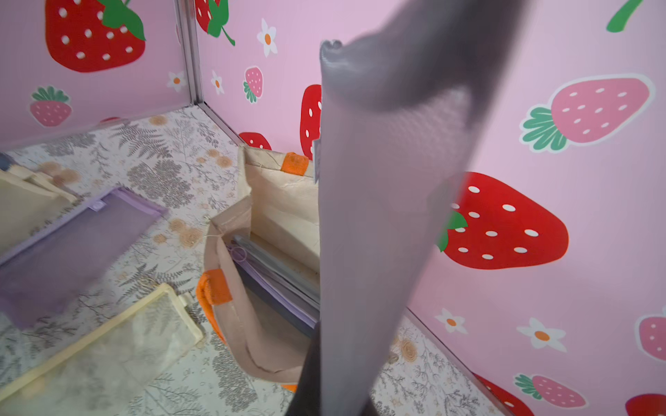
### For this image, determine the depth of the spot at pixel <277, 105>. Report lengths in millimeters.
That's 560 mm.

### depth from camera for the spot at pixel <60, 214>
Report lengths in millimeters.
Close to 438 mm.

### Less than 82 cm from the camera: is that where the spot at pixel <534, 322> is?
Yes

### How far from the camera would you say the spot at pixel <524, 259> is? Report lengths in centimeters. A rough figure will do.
It's 36 cm away.

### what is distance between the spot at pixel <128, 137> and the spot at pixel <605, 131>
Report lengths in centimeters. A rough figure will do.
~87 cm

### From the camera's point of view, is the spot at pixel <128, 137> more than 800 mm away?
No

